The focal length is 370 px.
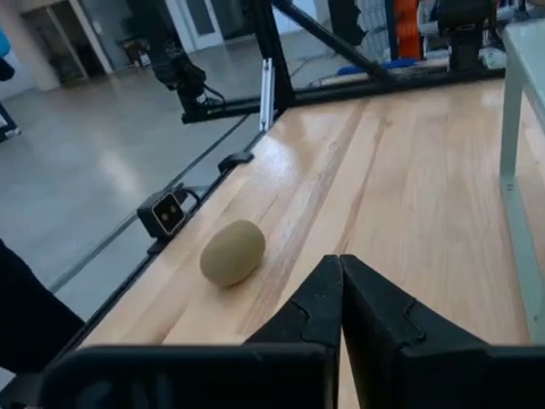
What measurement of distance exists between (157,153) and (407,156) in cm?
315.2

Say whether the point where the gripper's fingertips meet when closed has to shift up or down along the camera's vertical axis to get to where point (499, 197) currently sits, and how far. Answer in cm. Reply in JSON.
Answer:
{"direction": "up", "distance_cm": 2.7}

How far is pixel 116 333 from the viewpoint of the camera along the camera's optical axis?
36.4 centimetres

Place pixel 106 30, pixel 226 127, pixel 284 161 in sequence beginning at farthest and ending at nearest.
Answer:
pixel 106 30
pixel 226 127
pixel 284 161

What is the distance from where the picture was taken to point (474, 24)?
1.960 ft

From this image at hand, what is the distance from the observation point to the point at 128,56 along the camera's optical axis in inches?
227.11

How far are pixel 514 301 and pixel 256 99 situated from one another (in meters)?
0.711

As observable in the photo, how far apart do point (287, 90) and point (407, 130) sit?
318 millimetres

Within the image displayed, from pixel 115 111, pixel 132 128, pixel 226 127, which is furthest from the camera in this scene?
pixel 115 111

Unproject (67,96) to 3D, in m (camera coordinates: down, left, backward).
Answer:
(-1.641, 3.086, -5.778)

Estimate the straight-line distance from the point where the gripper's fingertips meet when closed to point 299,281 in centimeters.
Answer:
24.5

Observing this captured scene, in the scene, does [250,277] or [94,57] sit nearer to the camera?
[250,277]

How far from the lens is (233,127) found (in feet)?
10.860

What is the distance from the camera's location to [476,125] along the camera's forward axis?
0.496m

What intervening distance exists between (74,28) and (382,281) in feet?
22.135

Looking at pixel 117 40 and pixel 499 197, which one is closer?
pixel 499 197

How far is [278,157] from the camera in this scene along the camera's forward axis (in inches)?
23.50

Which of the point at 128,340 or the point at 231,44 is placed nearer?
the point at 128,340

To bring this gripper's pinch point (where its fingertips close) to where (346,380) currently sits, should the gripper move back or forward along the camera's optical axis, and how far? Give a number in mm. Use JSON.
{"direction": "forward", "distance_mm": 142}

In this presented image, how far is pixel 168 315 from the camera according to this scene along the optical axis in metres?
0.362

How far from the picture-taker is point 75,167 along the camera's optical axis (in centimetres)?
372.1

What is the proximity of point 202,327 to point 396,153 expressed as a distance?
13.24 inches

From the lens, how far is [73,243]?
7.845ft

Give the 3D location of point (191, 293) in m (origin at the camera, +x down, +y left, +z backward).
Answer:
(0.091, 0.082, -0.380)

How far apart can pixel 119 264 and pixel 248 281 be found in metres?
1.880

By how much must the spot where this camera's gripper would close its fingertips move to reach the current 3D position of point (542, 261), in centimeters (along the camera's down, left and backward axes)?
(2.7, -19.9, -17.0)

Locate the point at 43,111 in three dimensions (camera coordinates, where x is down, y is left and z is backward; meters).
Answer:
(-1.347, 3.315, -5.579)
